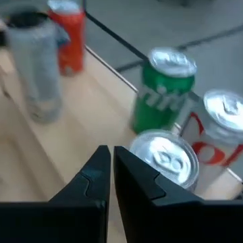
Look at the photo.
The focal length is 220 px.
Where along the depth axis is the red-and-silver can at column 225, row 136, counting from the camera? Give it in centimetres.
21.1 centimetres.

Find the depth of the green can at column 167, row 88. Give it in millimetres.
The depth is 258 millimetres.

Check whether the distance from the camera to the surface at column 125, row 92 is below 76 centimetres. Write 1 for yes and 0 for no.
1

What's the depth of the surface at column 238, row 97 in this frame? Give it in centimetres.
I'd say 23.5 centimetres.

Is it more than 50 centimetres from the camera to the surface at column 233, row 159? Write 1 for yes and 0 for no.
0

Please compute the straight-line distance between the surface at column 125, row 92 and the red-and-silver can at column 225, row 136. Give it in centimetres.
That's roughly 22.6 centimetres.

